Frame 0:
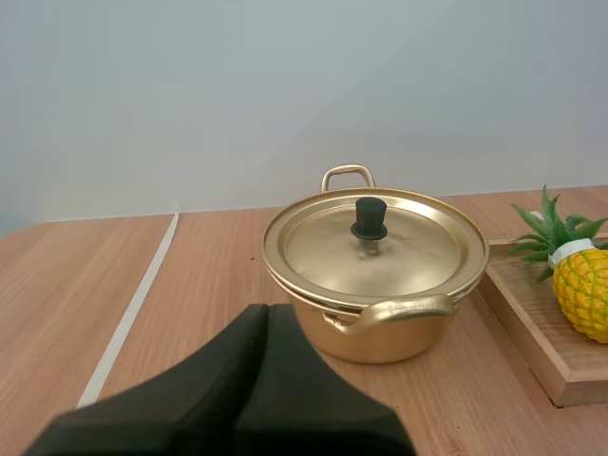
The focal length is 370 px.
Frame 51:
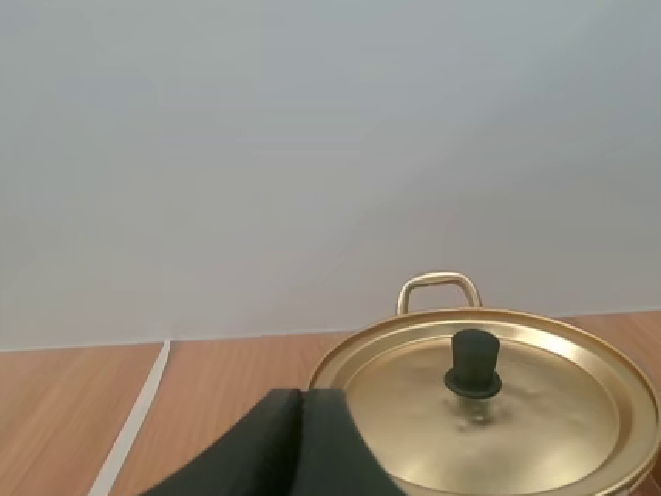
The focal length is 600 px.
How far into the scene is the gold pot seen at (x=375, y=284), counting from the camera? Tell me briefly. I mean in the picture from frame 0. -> Close to 23.9 cm.
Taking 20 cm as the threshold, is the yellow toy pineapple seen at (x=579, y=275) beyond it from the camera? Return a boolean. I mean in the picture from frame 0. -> True
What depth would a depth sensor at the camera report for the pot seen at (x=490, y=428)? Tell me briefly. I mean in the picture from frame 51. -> Maybe 25.8 cm.
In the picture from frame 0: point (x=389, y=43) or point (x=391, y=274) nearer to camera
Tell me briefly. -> It looks like point (x=391, y=274) is nearer.
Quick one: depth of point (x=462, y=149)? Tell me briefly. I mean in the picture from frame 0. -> 47.3 cm or so.
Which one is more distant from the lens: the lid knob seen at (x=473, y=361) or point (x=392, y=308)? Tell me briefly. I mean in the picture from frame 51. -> That's point (x=392, y=308).
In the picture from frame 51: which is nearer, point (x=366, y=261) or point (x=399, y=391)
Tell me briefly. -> It looks like point (x=399, y=391) is nearer.
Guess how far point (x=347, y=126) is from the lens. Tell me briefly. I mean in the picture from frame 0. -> 44.8 cm from the camera.
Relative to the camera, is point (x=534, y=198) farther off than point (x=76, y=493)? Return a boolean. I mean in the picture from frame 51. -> True
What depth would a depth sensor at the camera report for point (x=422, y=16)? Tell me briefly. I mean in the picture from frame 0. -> I'd say 39.1 cm.
